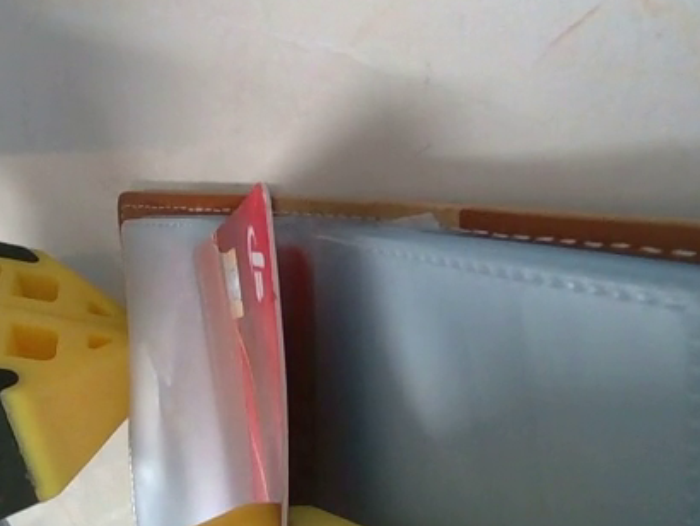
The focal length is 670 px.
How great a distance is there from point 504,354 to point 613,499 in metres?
0.018

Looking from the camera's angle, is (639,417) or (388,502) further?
(388,502)

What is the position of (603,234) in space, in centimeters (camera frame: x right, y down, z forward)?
(2.9, -0.3, 8.0)

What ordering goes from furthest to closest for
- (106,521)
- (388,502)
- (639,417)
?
(106,521)
(388,502)
(639,417)

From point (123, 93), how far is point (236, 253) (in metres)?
0.072

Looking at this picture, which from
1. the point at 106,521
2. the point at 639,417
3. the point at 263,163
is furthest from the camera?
the point at 106,521

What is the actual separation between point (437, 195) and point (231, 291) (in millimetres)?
37

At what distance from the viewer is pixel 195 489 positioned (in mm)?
129

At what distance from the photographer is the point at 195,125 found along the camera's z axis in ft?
0.446

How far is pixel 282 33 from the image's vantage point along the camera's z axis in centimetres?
11.4

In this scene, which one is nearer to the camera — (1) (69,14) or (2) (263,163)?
(2) (263,163)

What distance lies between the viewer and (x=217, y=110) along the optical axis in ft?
0.425

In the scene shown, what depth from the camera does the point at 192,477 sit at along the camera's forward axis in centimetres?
12.9

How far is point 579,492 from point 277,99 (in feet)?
0.257

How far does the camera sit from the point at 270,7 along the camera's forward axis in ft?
0.378

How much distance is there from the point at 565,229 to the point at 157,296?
0.082 m

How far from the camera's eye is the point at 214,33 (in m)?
0.127

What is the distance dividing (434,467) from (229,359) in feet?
0.151

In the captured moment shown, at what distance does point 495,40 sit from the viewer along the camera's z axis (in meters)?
0.087

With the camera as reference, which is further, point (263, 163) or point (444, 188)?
point (263, 163)

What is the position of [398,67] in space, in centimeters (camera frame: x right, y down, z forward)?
(0.7, -2.8, 9.8)

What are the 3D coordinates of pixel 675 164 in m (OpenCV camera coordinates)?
(0.034, -0.010, 0.075)

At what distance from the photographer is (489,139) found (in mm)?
89
